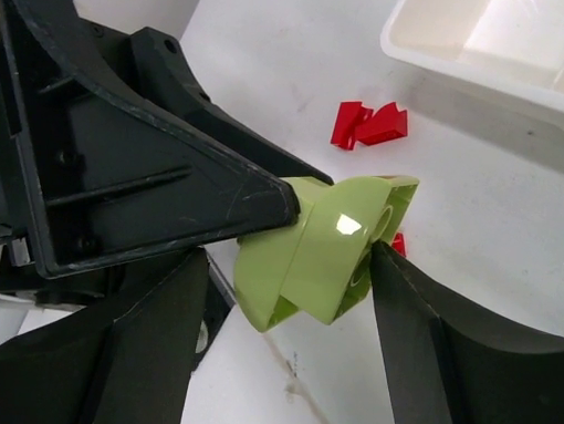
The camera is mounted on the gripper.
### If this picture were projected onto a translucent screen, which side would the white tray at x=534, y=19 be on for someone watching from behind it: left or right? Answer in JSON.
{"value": "left"}

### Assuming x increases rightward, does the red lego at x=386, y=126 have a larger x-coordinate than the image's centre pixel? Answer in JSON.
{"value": "yes"}

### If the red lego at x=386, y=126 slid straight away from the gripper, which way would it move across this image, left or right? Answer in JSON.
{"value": "right"}

